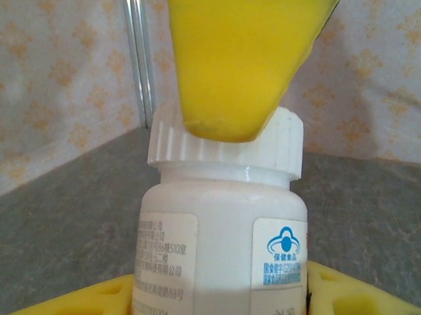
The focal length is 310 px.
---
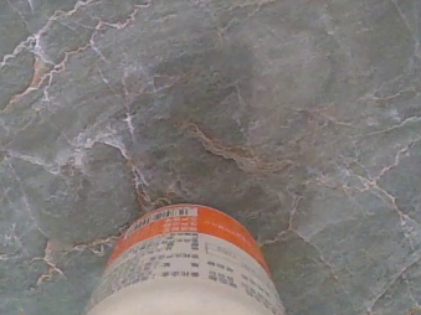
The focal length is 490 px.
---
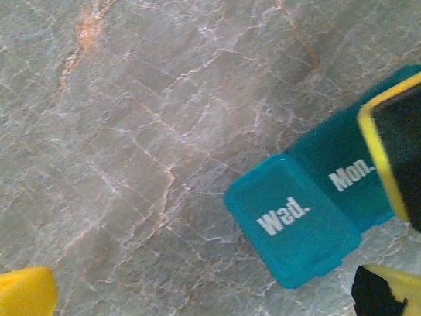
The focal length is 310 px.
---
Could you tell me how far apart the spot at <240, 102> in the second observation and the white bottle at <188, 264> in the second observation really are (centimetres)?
5.4 centimeters
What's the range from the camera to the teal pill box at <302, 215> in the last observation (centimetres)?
10.0 centimeters
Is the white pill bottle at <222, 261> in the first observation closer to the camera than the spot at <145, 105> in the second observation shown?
yes
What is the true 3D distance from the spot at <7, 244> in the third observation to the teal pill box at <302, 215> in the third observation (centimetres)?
12.4 centimeters
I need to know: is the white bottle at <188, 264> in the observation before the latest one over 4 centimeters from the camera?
yes
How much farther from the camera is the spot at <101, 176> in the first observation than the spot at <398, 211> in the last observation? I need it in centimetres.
45.3 centimeters
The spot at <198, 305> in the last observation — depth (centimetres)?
12.6 centimeters
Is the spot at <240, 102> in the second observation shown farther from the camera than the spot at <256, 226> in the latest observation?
yes
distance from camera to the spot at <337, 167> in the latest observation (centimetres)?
10.8 centimeters
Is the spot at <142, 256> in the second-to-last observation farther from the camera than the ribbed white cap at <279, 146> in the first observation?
yes
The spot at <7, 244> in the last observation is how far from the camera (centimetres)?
12.8 centimeters
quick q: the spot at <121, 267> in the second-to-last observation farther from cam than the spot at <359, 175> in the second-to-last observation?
no
